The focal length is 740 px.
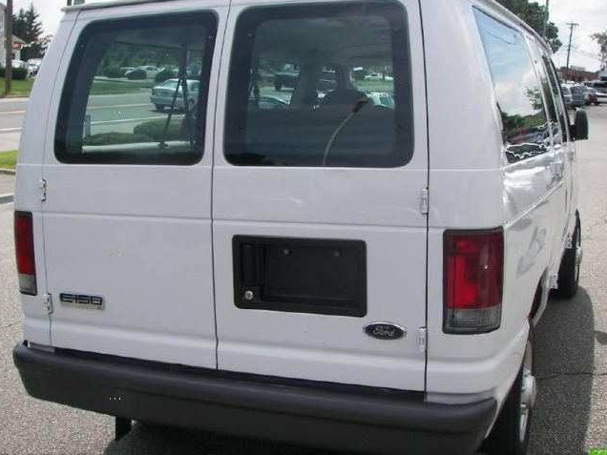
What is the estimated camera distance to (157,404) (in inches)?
119

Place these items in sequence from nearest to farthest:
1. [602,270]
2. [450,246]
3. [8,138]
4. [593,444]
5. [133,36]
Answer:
[450,246]
[133,36]
[593,444]
[602,270]
[8,138]

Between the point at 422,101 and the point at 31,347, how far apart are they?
207cm

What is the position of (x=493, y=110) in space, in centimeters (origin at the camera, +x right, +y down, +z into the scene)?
(71, -44, 275)

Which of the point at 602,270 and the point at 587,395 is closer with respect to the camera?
the point at 587,395

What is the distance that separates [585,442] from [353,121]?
2254 mm

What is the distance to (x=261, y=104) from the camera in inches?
116

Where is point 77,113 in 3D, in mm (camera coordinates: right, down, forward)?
(-1008, -512, 3278)

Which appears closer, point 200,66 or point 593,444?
point 200,66

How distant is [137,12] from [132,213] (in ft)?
2.90

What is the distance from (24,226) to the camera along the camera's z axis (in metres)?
3.30

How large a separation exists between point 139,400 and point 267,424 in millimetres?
570

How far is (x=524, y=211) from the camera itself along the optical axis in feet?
10.1

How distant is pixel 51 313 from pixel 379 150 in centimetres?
166

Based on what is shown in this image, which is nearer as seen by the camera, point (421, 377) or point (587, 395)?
point (421, 377)

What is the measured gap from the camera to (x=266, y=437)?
2883 millimetres

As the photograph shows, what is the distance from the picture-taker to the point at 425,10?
2703 mm

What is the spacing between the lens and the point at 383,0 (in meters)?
2.76

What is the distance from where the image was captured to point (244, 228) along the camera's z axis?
2.88m

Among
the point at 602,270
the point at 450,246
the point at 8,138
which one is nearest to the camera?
the point at 450,246

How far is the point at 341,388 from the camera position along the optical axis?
2.84 meters

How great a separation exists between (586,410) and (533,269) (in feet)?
4.39

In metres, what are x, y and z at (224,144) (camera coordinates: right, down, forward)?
(-0.31, -0.33, 2.92)
